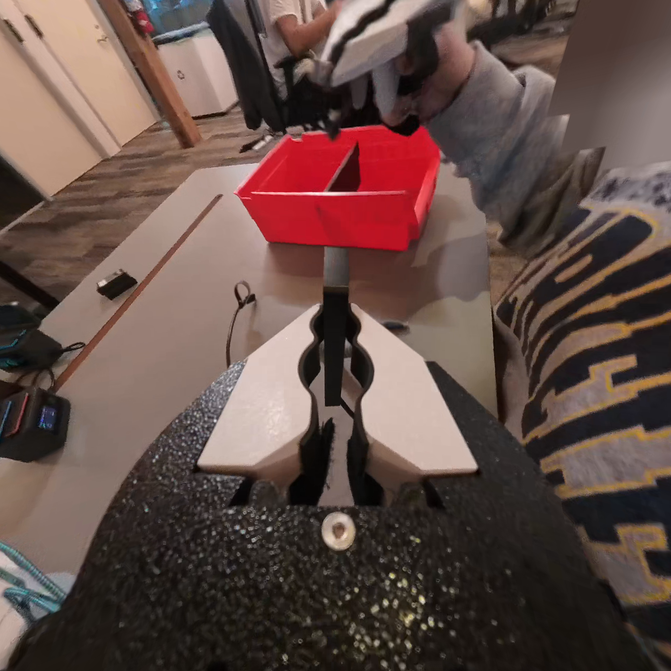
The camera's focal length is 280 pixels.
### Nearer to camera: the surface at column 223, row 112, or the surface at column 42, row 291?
the surface at column 42, row 291

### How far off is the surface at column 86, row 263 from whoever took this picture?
209 centimeters

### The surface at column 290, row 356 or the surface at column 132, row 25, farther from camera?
the surface at column 132, row 25

